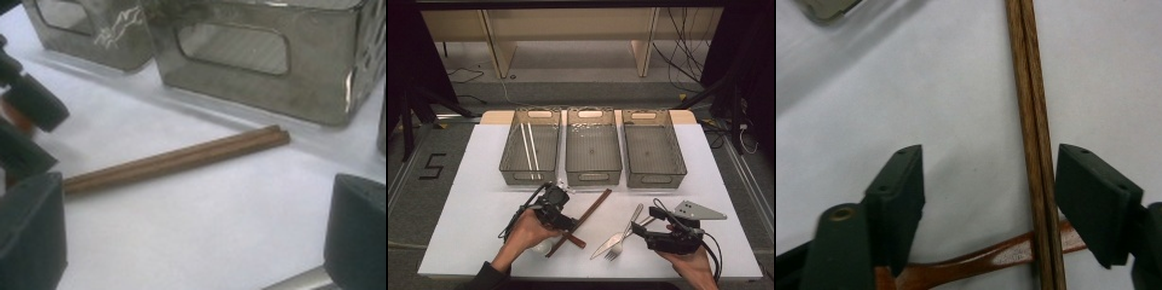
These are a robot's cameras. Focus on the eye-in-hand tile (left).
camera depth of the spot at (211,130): 11.2 inches.
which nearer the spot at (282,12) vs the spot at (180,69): The spot at (282,12).
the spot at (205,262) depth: 8.1 inches.
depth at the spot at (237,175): 9.7 inches.
